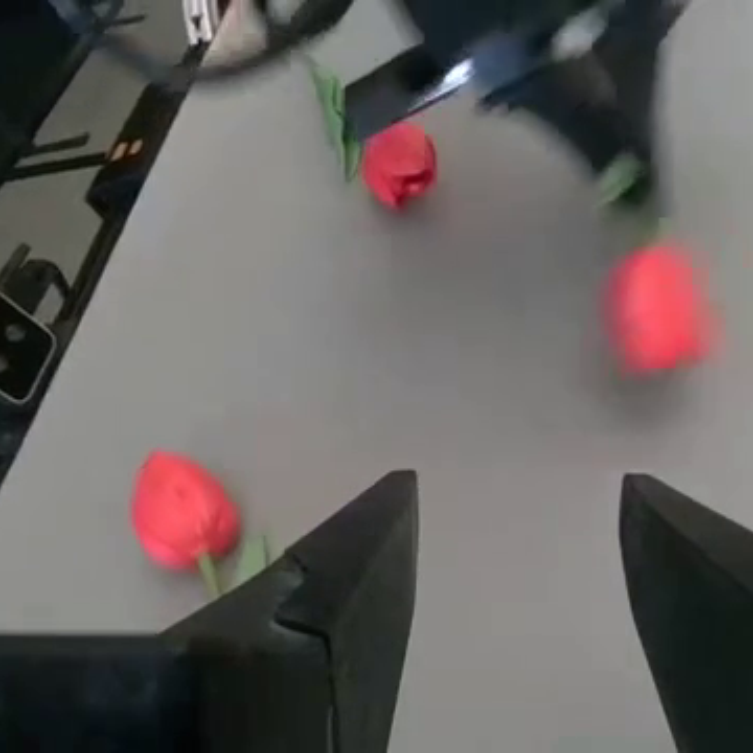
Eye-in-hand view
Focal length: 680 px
Could the gripper sweep through the whole right half of the photo and hit the red tulip bloom at (659, 323)?
yes
If this photo were rotated 180 degrees, would the tulip stem at (203, 557) end up left of centre?
no
From the camera's view, a person staring at the tulip stem at (203, 557) hears 'look at the red tulip bloom at (659, 323)'. Which way do they turn, right or left?
right
For a loop over y counting down from height-1 in top-left-origin pixel coordinates, which is reached first, the red tulip bloom at (659, 323) or the tulip stem at (203, 557)?
the tulip stem
